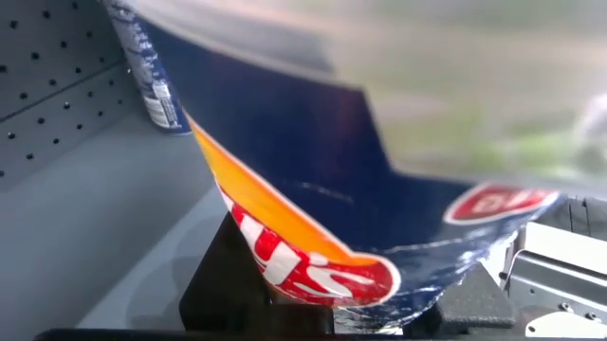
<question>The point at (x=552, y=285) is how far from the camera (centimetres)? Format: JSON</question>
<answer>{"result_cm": 38.0}</answer>
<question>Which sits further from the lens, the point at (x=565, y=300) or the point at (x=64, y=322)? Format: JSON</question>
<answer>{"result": "point at (x=565, y=300)"}</answer>
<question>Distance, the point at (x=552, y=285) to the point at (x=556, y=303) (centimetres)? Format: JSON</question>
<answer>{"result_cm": 2.1}</answer>
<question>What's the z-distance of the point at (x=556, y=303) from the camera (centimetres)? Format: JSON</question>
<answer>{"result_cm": 37.6}</answer>
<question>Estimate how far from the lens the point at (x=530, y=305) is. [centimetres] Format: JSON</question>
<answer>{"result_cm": 38.0}</answer>
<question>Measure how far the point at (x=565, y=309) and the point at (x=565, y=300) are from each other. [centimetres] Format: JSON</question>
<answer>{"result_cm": 1.0}</answer>
